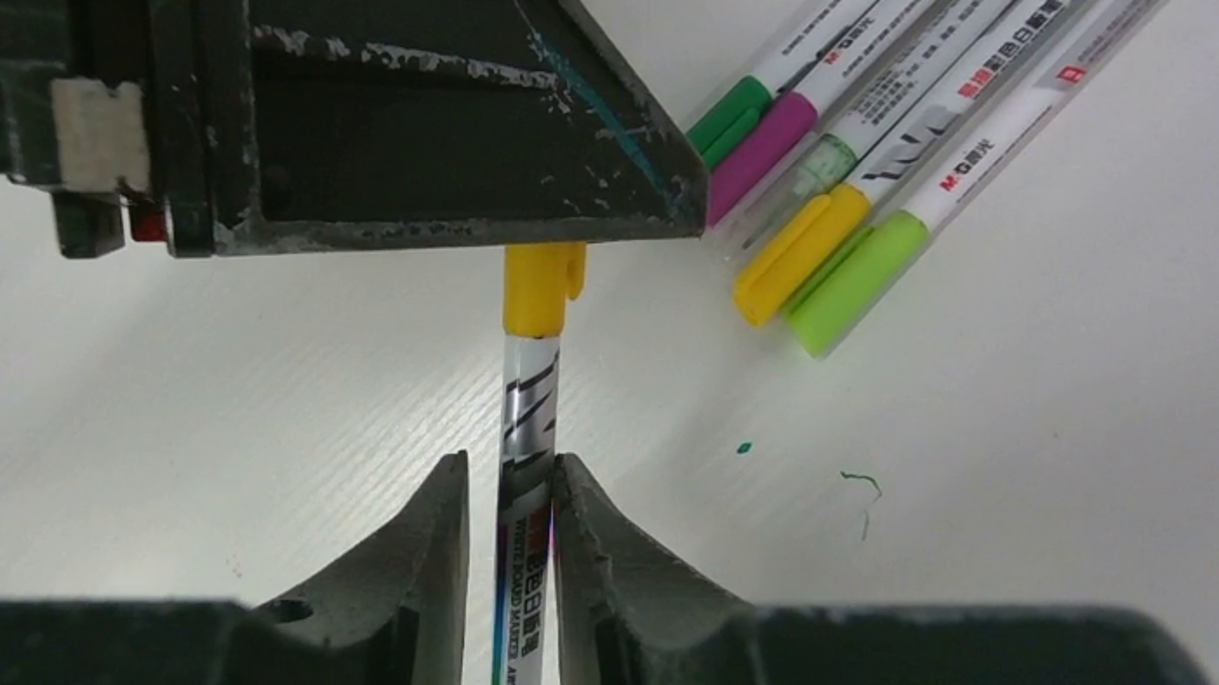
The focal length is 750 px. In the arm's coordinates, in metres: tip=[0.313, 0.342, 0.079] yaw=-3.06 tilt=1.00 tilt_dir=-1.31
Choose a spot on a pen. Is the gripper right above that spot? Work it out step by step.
Pen: at (529, 399)
Where the gripper would land: (509, 468)
Gap right in the image ≈ 0.009 m
Gap up in the image ≈ 0.012 m
Image right, in the arm's axes = (cos(yaw), sin(yaw)) = (cos(-3.06), sin(-3.06)) = (-0.997, -0.082)
Image up, in the arm's axes = (-sin(yaw), cos(yaw)) = (0.082, -0.997)
Move = gap right * image right + gap up * image up = 0.009 * (-0.997, -0.082) + 0.012 * (0.082, -0.997) = (-0.008, -0.013) m
Goal = tip + move = (0.313, 0.342) + (-0.008, -0.013) = (0.305, 0.329) m
Distance to move = sqrt((-0.008)^2 + (-0.013)^2) = 0.015 m
Lined up (within 0.02 m)? 0.015 < 0.02, so yes
